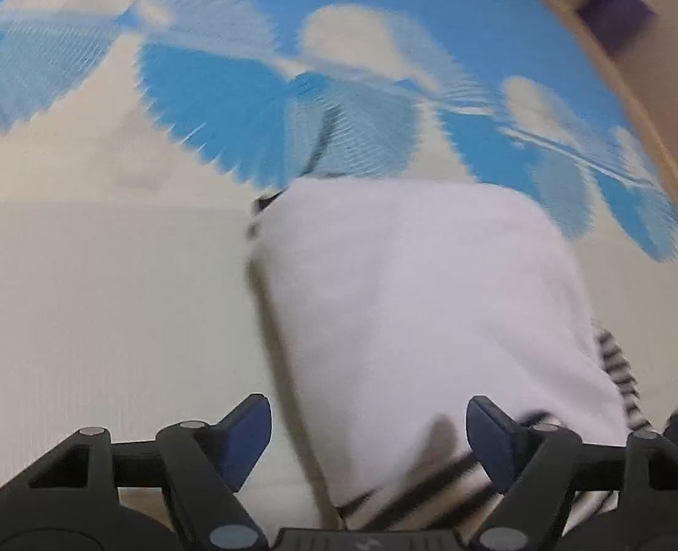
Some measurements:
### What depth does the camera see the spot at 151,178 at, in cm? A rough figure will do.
I'd say 27 cm.

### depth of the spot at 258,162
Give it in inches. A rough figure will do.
13 in from the camera.

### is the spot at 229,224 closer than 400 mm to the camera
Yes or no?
yes

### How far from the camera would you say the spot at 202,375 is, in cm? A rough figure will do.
23 cm from the camera.

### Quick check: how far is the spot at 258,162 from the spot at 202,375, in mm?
Just about 159 mm.

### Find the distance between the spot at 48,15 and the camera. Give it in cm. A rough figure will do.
Approximately 29 cm.

